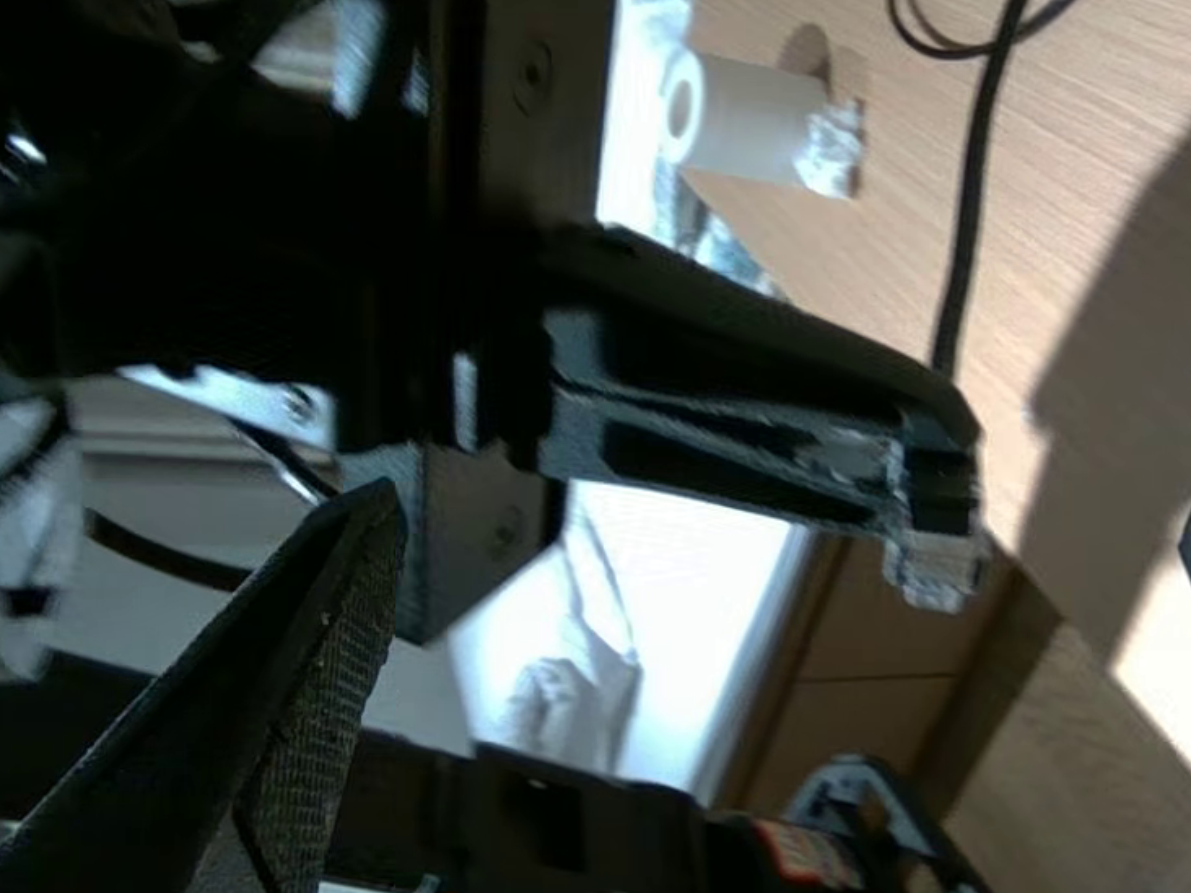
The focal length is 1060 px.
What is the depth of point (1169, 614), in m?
0.428
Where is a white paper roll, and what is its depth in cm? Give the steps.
Location: (741, 104)
Edges: (665, 104), (808, 133)
Apparent span = √((808 − 665)² + (133 − 104)²) = 146 px
True span ≈ 8.8 cm
Distance from the camera = focal length × true span / apparent span = 1060 × 8.8 / 146 = 63.9 cm
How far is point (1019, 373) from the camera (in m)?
0.508
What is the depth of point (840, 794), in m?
0.565
